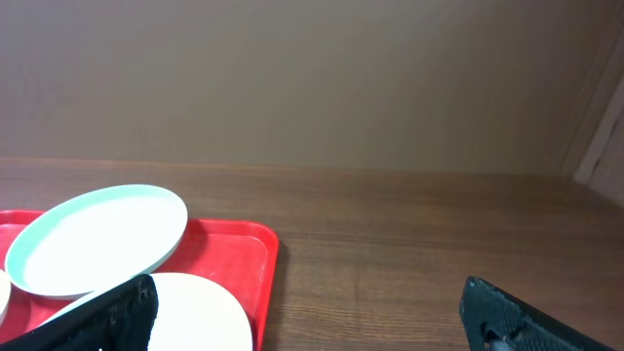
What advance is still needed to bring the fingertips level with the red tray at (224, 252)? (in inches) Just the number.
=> 9.3
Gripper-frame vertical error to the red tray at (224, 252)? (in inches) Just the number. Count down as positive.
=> 6.8
